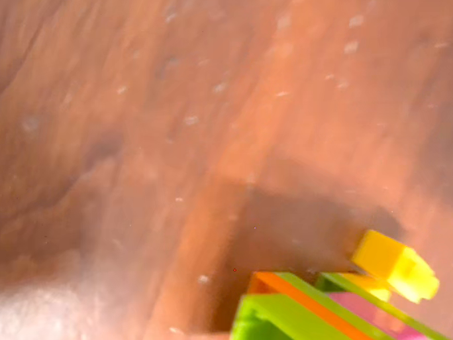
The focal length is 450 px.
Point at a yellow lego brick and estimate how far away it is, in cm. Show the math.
Position in the image: (385, 258)
Endpoints: (360, 243), (437, 290)
Span in the image = √((437 − 360)² + (290 − 243)²) = 90 px
True span ≈ 3.7 cm
Distance = focal length × true span ÷ span in the image = 450 × 3.7 ÷ 90 = 18.5 cm
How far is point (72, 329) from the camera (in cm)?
11.9
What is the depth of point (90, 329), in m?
0.122
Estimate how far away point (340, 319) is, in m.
0.133
